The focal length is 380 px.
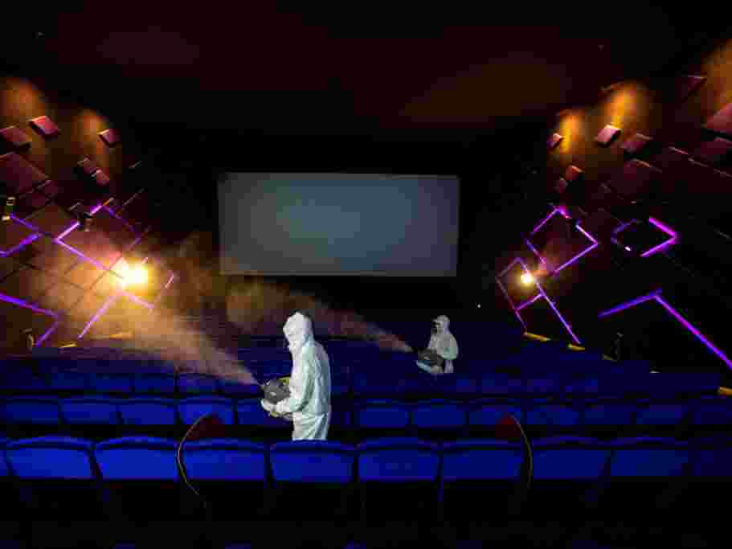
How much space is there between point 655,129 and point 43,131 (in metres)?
9.44

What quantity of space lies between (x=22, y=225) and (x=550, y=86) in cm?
859

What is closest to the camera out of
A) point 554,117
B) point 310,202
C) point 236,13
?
point 236,13

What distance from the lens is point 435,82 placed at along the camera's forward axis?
5.93 m

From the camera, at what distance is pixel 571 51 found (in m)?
5.01

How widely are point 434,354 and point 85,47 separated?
609cm

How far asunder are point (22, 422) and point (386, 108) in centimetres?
683

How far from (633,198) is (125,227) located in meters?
9.75

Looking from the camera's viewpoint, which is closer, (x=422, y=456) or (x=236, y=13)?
(x=422, y=456)

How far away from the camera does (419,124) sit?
26.8 ft

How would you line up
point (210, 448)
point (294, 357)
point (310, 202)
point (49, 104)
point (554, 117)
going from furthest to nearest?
point (310, 202) → point (554, 117) → point (49, 104) → point (294, 357) → point (210, 448)

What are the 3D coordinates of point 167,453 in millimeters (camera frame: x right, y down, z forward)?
(-1320, 1192, 2472)

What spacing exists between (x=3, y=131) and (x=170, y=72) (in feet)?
7.98

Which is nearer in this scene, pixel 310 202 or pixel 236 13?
pixel 236 13

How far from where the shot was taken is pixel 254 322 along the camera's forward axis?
9.58 meters

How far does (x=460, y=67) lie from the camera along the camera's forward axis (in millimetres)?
5392

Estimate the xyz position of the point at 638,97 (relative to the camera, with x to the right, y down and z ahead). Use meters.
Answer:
(4.23, -2.75, 6.03)

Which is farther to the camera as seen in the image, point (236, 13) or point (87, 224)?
point (87, 224)

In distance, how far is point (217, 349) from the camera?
6522mm

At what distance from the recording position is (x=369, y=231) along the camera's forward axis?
11166mm

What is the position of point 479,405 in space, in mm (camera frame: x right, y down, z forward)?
(1073, 1245, 3631)

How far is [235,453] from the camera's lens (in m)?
2.49

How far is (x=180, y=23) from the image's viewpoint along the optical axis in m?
4.20
